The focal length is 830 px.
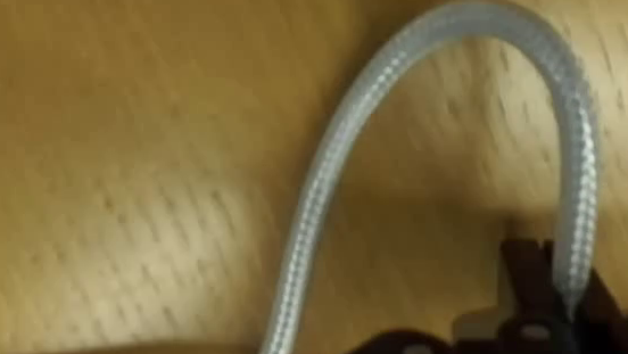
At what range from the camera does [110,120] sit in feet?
0.557

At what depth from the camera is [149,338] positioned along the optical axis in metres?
0.180

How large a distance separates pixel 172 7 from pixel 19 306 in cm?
6.9

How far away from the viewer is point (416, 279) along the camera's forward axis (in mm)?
178

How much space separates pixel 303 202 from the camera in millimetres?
170

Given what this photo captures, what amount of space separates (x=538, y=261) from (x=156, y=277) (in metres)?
0.078

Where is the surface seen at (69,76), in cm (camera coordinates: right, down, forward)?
(-4.7, -1.9, 16.8)

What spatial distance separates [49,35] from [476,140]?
8.6 cm

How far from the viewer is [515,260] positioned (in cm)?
15.3

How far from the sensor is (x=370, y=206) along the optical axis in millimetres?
174

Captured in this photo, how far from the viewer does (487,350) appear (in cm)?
12.9

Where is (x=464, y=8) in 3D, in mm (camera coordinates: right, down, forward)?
(28, -32, 155)

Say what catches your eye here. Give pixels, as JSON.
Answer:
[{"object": "white ropes", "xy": [578, 161]}]

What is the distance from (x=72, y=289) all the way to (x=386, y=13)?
0.281 feet

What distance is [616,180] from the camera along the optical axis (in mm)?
173
